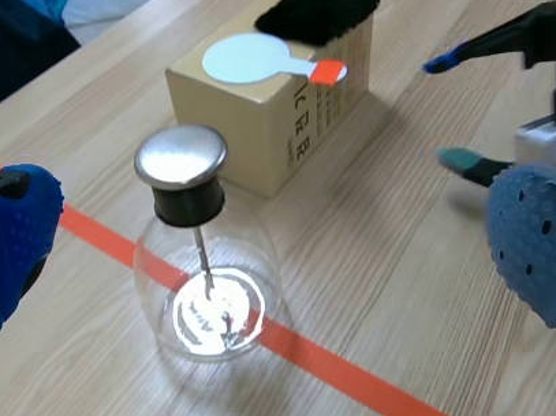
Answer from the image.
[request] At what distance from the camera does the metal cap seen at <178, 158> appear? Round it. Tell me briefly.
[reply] Roughly 27 cm from the viewpoint.
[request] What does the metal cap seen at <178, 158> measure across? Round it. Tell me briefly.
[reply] About 5 cm, judging by the image.
